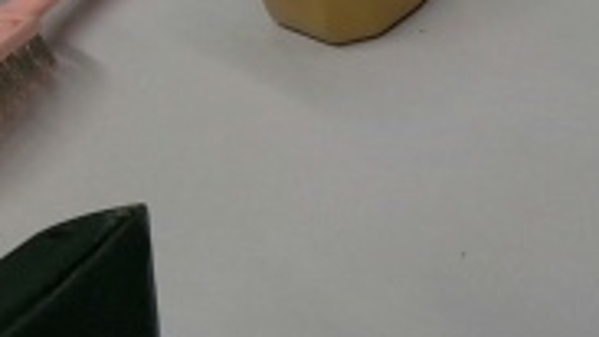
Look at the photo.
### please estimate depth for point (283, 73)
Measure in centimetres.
Somewhere near 31 centimetres.

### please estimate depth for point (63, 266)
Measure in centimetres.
Somewhere near 8 centimetres.

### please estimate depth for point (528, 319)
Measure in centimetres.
Somewhere near 19 centimetres.

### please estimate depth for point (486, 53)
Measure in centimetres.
Somewhere near 28 centimetres.

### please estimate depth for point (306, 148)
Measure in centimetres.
Somewhere near 27 centimetres.

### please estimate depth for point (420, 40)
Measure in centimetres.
Somewhere near 30 centimetres.

